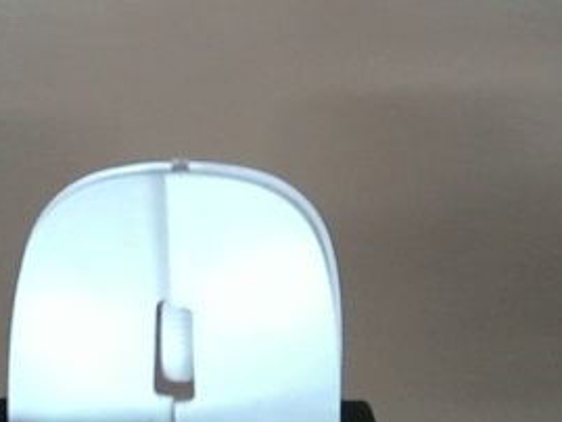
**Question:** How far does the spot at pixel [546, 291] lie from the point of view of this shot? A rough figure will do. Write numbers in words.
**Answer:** Thirty centimetres

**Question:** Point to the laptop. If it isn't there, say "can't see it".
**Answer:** can't see it

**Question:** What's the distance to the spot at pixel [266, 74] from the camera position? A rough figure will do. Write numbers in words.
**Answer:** Twenty-seven centimetres

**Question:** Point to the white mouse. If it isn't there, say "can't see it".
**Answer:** [176, 341]

